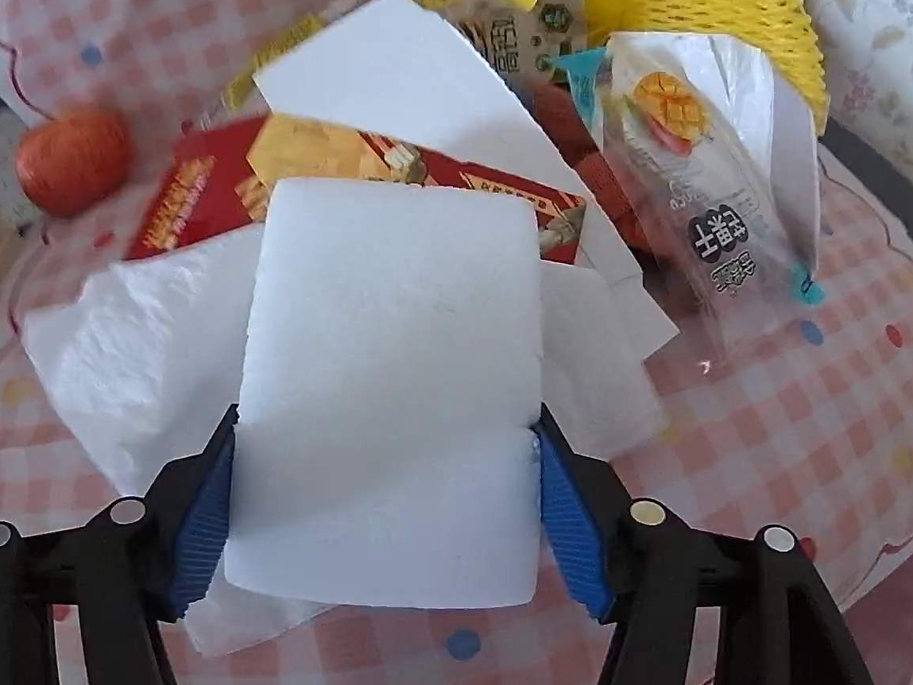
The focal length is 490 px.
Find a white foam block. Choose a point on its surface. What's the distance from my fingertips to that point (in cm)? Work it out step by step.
Where the fingertips would meet: pixel (383, 418), depth ≈ 13.1 cm
White foam block: pixel (386, 471), depth ≈ 9.9 cm
Forward = object depth - fingertip depth = 9.9 - 13.1 = -3.2 cm
Right of the fingertips ≈ 0.1 cm
Down from the fingertips ≈ 0.3 cm
Total distance = √(forward² + right² + down²) = √((-3.2)² + 0.1² + 0.3²) = 3.2 cm
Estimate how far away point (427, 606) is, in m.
0.090
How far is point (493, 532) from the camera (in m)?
0.095
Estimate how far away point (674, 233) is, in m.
0.147
